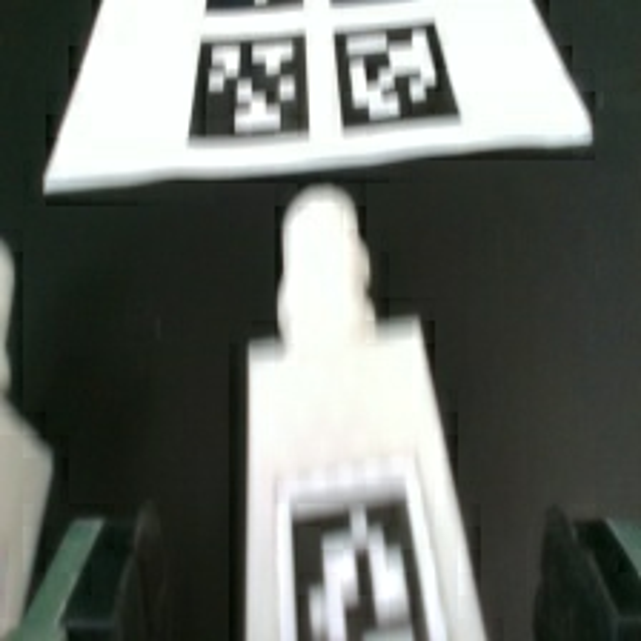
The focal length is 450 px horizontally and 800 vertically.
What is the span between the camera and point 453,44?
20.5 centimetres

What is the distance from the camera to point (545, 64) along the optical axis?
197 millimetres

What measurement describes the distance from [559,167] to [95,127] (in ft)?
0.59

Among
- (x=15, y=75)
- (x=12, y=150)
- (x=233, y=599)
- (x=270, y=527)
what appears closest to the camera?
(x=270, y=527)

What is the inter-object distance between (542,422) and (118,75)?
185 mm

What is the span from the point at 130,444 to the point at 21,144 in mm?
107

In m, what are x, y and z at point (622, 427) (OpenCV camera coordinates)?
(0.080, 0.017, 0.123)

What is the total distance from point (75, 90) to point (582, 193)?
20.5cm

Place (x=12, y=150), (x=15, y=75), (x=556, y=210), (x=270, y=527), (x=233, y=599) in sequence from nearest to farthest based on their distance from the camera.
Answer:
(x=270, y=527) < (x=233, y=599) < (x=556, y=210) < (x=12, y=150) < (x=15, y=75)

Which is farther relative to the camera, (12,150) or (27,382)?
(12,150)

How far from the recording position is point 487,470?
118mm

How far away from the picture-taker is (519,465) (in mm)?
119

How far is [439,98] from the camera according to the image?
188 mm

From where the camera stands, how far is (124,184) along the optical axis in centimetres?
16.9

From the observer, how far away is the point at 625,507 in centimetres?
11.3

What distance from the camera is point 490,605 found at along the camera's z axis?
10.4 centimetres

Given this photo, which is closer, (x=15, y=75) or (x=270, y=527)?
(x=270, y=527)

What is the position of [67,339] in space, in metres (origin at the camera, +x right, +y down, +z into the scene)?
(-0.079, 0.004, 0.139)

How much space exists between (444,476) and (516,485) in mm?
48

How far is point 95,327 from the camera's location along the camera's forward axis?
14.1cm

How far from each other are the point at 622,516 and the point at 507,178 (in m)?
0.08

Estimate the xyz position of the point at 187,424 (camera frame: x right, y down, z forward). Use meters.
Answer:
(-0.038, 0.017, 0.126)

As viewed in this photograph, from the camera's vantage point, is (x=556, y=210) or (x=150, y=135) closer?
(x=556, y=210)
